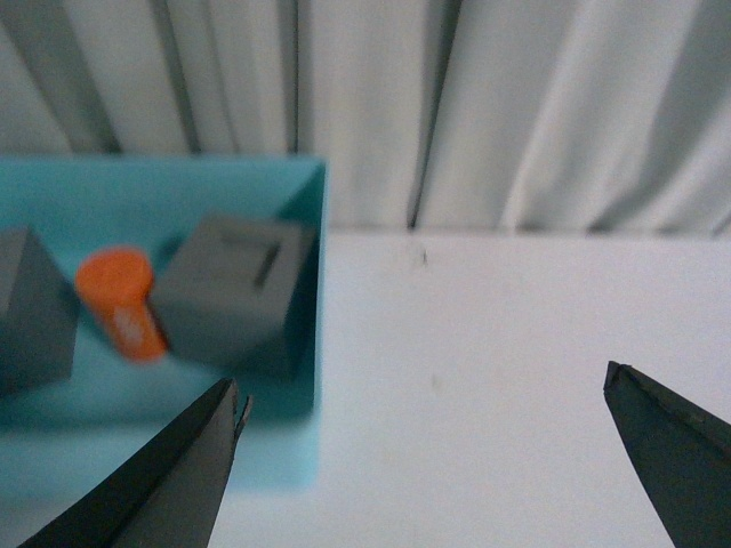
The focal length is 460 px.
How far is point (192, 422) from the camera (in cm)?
8.2
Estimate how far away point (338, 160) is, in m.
0.401
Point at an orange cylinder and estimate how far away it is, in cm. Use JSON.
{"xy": [115, 276], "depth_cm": 30.1}
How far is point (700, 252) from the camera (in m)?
0.469
